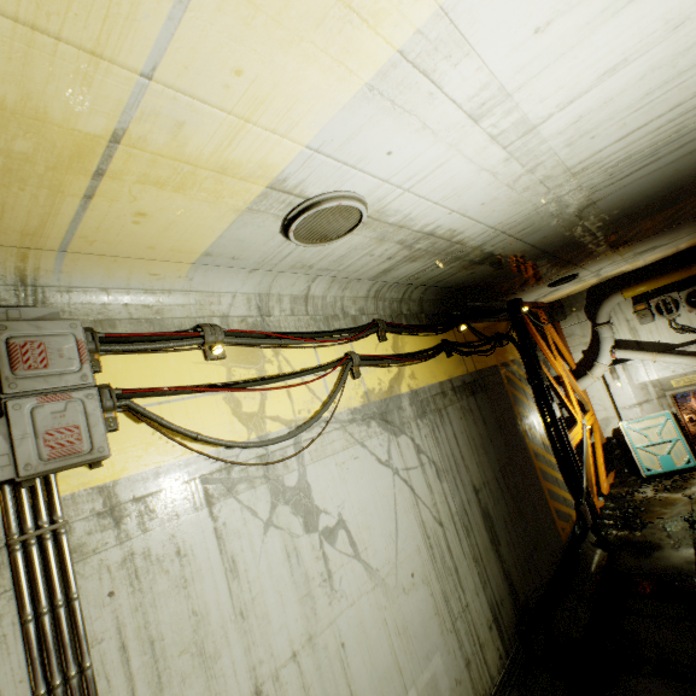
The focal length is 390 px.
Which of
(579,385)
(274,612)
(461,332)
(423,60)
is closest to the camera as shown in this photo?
(423,60)

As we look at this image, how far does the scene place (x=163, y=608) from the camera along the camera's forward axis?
304 cm

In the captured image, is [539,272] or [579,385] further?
[579,385]

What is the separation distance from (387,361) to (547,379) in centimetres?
805

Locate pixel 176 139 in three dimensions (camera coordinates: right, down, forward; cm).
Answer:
(-101, -123, 232)

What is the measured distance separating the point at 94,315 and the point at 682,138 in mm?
6445

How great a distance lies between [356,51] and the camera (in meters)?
2.11

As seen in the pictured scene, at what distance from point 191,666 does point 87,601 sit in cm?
99

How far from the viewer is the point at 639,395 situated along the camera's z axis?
13980 mm

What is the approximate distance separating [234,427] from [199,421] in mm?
373

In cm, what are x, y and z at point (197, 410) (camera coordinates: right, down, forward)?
(-146, 61, 377)

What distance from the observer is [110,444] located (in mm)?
3167

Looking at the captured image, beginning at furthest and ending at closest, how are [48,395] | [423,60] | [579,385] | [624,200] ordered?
[579,385] > [624,200] > [48,395] > [423,60]

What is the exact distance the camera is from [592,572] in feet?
29.3

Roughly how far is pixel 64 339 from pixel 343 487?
3268 mm

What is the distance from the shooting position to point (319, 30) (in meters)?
1.94

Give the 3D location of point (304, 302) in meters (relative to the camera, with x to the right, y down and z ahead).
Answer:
(-0.59, -0.62, 5.27)

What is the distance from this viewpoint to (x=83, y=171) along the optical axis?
7.71ft

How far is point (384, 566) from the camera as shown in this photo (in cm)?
478

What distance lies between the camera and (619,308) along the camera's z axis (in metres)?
14.4

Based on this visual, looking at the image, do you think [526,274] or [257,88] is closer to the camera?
[257,88]

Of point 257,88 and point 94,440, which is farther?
point 94,440

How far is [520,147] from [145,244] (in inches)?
135
